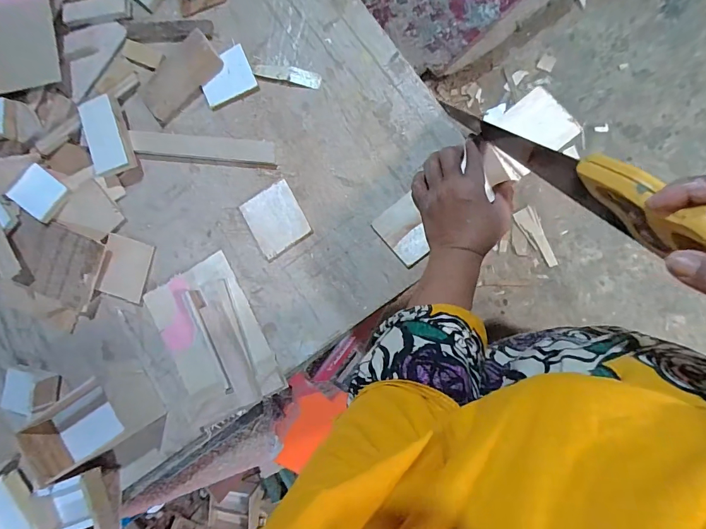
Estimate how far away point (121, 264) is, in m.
0.550
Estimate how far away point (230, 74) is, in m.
0.520
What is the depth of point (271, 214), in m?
0.513
